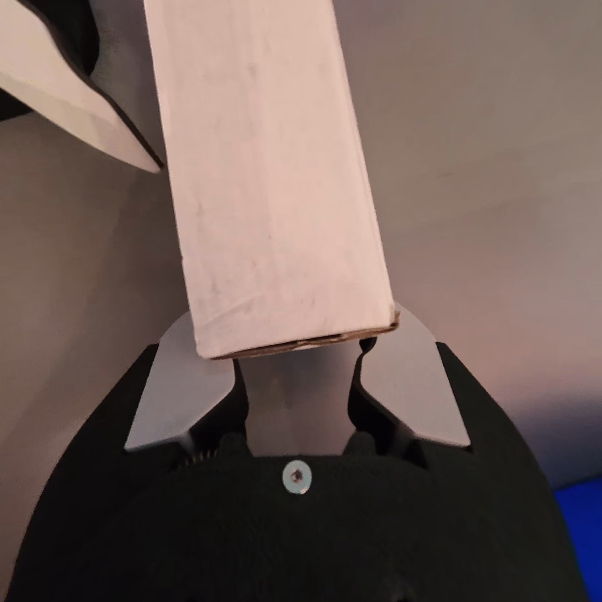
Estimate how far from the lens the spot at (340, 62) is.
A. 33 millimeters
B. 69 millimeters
B
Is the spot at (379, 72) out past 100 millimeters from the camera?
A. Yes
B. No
A
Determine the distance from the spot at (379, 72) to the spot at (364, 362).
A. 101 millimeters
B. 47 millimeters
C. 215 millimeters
C
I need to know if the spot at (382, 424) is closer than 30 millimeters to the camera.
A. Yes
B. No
B
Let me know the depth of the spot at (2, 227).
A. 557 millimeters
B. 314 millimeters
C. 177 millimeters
C
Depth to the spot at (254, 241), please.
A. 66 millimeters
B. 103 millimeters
A
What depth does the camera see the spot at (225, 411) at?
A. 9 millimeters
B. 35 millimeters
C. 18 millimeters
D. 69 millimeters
D
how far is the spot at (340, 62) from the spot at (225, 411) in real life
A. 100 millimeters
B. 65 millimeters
A
